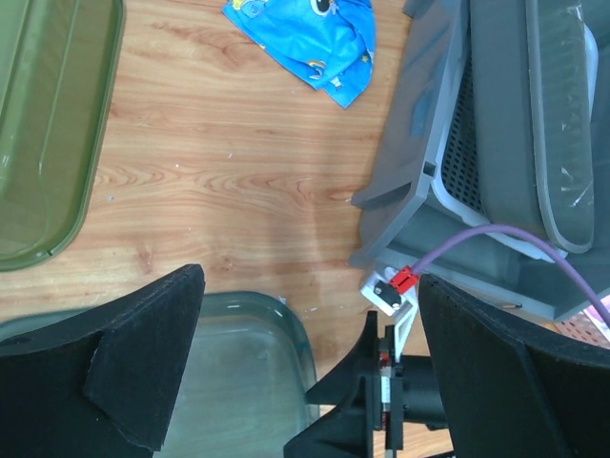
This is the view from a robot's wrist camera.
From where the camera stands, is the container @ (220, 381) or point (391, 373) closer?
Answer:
point (391, 373)
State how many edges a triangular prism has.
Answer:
Nine
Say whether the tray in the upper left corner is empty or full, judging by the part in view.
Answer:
Empty
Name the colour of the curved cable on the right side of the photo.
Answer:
Purple
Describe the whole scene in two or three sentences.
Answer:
A wood-grain surface is seen from above, with greenish trays on the left and at the bottom and a grey plastic bin holding other items on the right. A piece of bright blue printed fabric lies near the top. Dark gripper fingers reach in from the bottom, near a black mechanical part and a white and red connector with a purple cable.
